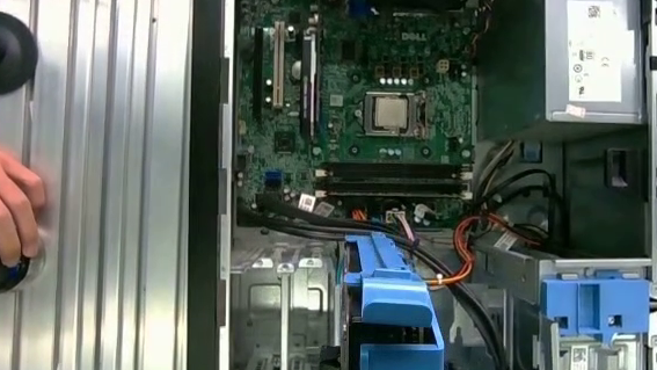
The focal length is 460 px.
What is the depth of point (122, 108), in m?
0.470
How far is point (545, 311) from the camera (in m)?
0.329
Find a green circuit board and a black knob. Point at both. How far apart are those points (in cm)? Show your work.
Green circuit board: pixel (395, 65), depth ≈ 47.8 cm
Black knob: pixel (12, 53), depth ≈ 45.1 cm
Difference across the image ≈ 38.4 cm
Depth difference = 47.8 - 45.1 = 2.7 cm
Total distance = √(difference across the image² + depth difference²) = √(38.4² + 2.7²) = 38.5 cm
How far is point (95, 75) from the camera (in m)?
0.468
